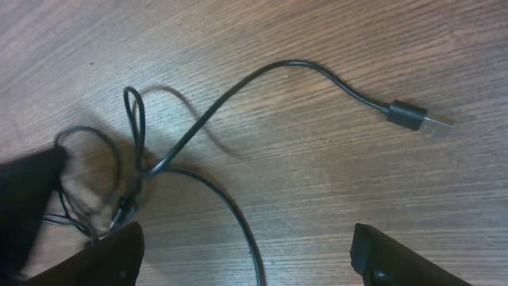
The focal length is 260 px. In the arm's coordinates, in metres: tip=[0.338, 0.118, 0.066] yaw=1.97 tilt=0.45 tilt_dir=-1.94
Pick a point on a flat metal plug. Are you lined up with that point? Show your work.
Flat metal plug: at (439, 125)
Where the gripper would land: (290, 182)
Error right in the image ≈ 0.078 m
Error up in the image ≈ 0.039 m
Image right, in the arm's axes = (cos(yaw), sin(yaw)) = (cos(1.97), sin(1.97)) = (-0.389, 0.921)
Image up, in the arm's axes = (-sin(yaw), cos(yaw)) = (-0.921, -0.389)
Move = error right · image right + error up · image up = 0.078 · (-0.389, 0.921) + 0.039 · (-0.921, -0.389) = (-0.066, 0.057) m
Goal = tip + move = (0.338, 0.118) + (-0.066, 0.057) = (0.272, 0.175) m
Distance to move = √((-0.066)² + 0.057²) = 0.087 m
Lined up (within 0.02 m)? 0.087 ≥ 0.02, so no
